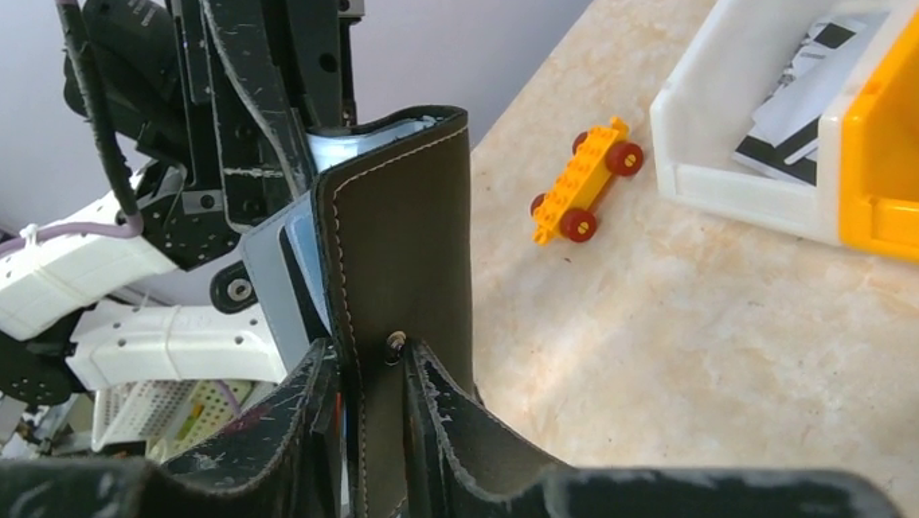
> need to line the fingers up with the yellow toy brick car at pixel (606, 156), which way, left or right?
right
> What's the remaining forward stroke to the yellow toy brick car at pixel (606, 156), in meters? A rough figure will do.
~0.29 m
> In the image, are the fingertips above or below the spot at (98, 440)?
above
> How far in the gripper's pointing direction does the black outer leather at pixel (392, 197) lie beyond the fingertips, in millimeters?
~18 mm
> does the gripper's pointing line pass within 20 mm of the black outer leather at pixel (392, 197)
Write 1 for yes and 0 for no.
0
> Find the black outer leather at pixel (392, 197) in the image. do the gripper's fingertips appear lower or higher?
lower
